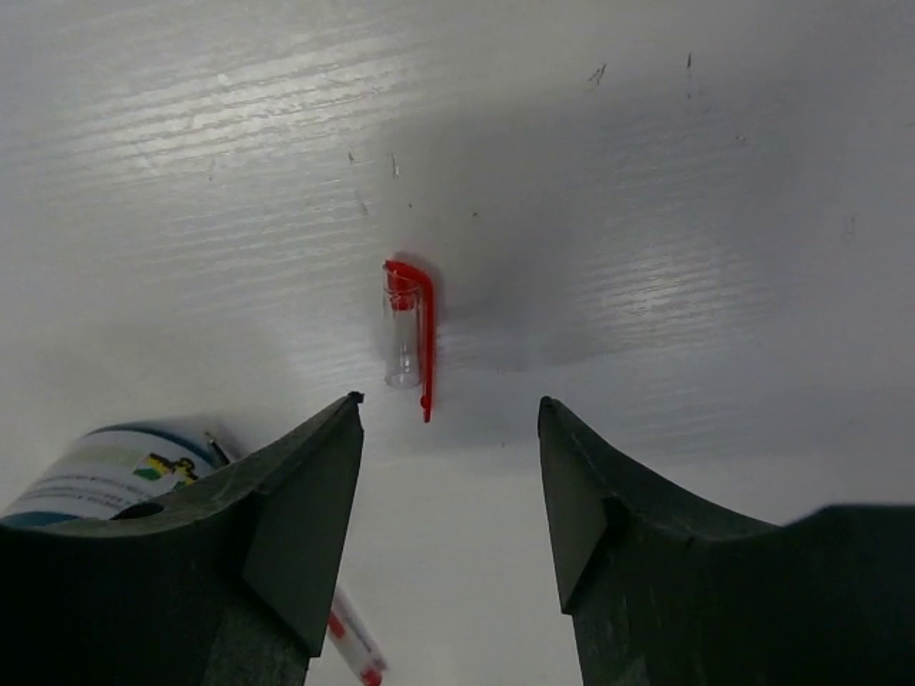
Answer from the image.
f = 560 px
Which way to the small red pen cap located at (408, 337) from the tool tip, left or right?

left

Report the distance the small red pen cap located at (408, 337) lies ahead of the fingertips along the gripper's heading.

~2.2 cm

